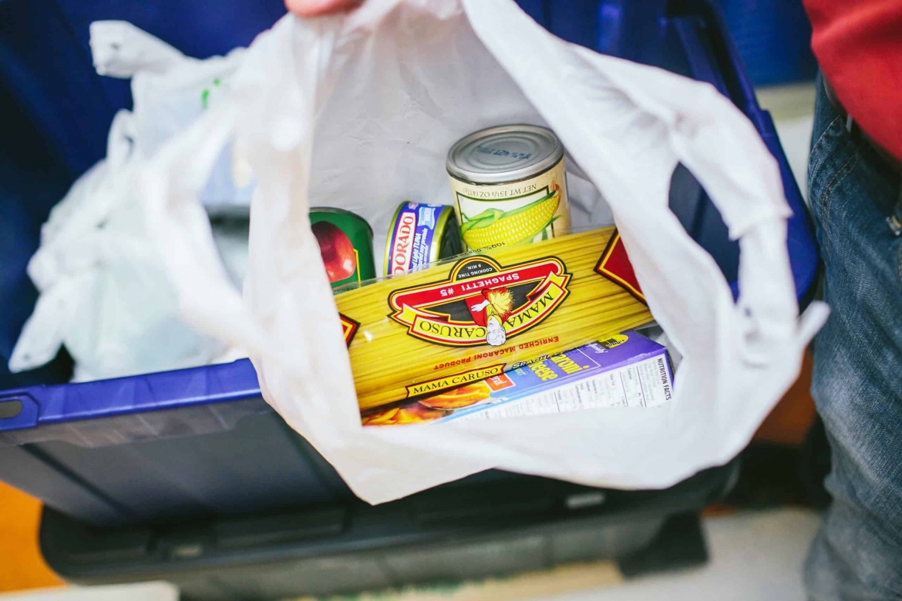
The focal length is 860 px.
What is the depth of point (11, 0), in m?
0.605
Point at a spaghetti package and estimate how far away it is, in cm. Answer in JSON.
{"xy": [482, 317], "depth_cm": 50.7}
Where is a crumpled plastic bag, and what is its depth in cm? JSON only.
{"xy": [115, 233], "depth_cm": 61.8}
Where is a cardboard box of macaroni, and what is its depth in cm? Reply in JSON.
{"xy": [557, 384], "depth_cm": 48.7}
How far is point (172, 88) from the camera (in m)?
0.642
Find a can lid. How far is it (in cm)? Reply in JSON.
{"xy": [504, 154], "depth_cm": 52.6}
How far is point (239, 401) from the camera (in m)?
0.465
